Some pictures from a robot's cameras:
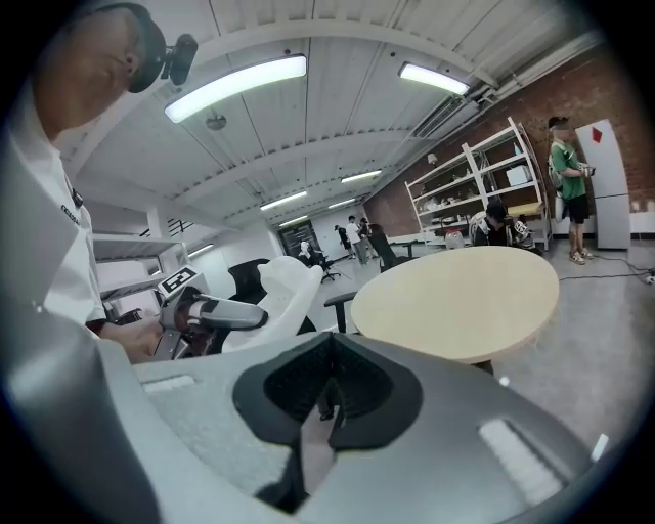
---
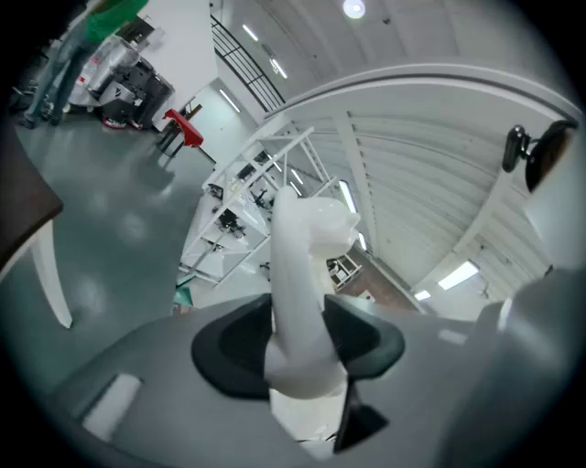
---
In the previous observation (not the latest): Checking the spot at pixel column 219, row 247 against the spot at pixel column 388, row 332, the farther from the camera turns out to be the spot at pixel column 219, row 247.
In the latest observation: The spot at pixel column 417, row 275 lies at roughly 2.91 m from the camera.
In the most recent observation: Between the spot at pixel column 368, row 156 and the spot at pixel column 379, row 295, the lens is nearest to the spot at pixel column 368, row 156.
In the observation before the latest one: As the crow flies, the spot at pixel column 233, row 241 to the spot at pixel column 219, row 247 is 0.52 m.
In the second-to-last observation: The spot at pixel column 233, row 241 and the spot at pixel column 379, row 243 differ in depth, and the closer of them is the spot at pixel column 379, row 243.
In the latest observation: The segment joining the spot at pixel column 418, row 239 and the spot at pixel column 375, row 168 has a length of 1.56 m.
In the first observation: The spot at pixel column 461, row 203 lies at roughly 2.35 m from the camera.
